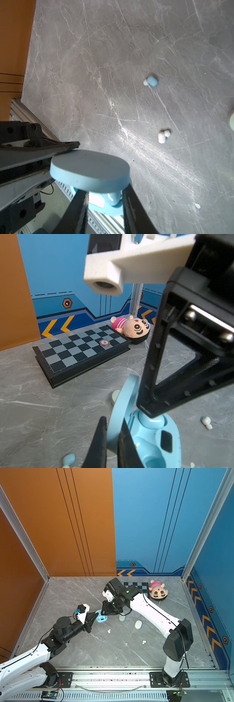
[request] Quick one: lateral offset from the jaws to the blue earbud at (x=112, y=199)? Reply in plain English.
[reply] Should be 0.7cm right.
